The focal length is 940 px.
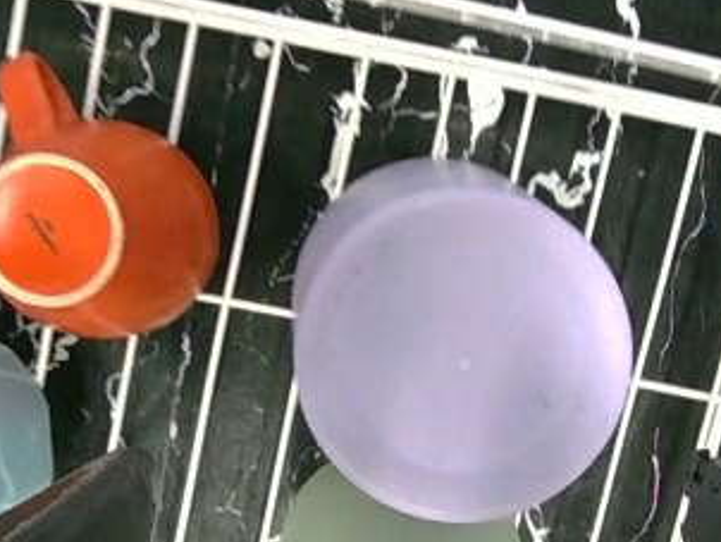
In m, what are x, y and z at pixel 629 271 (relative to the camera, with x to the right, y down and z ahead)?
(0.097, 0.000, 0.335)

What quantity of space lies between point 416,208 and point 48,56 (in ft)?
0.73

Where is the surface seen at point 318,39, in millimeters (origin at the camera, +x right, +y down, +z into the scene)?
(-12, -69, 288)

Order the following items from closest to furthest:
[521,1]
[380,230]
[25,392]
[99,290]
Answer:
[380,230] → [99,290] → [25,392] → [521,1]

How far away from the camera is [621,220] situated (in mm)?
334

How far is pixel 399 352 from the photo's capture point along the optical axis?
16.0 cm

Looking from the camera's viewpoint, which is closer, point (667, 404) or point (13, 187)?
point (13, 187)

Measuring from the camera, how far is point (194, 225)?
0.27 metres

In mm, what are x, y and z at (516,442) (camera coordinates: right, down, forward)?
(28, 30, 162)

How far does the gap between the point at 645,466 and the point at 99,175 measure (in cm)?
21.9

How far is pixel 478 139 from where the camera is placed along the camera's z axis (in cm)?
33.5

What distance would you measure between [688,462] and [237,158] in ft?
0.65

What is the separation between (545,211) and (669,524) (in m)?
0.22

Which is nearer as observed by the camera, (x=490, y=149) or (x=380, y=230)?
(x=380, y=230)

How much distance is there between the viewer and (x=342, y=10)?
1.102ft

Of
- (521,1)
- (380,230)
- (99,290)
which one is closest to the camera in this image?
(380,230)

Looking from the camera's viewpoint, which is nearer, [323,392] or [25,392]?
[323,392]

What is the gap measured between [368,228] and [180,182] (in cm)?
12.3

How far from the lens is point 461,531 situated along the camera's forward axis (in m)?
0.23

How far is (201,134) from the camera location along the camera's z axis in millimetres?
339

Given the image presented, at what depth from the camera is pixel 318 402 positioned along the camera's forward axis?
0.16m

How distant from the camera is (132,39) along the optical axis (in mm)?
338

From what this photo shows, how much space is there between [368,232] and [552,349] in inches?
1.48
